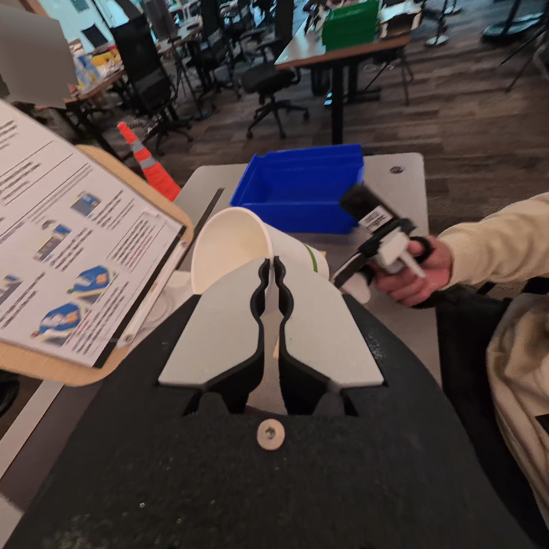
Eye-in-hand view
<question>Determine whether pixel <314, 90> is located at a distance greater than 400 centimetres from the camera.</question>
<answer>No</answer>
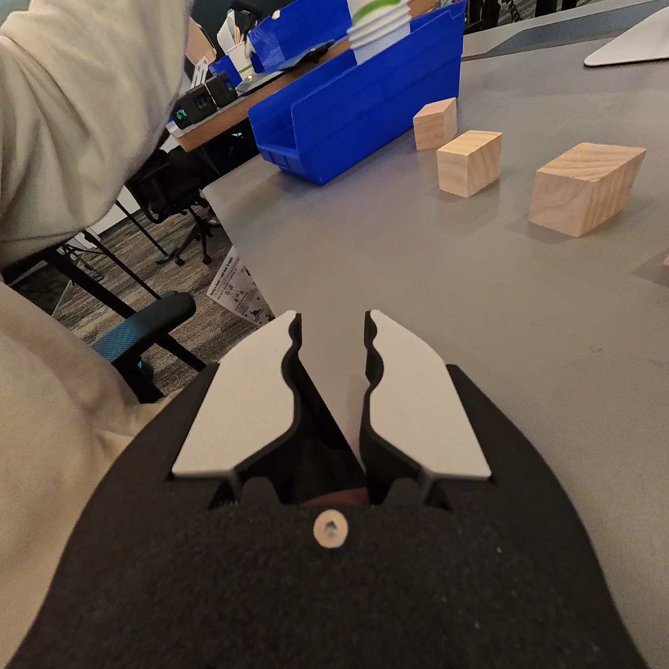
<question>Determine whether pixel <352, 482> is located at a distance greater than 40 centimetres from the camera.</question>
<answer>No</answer>
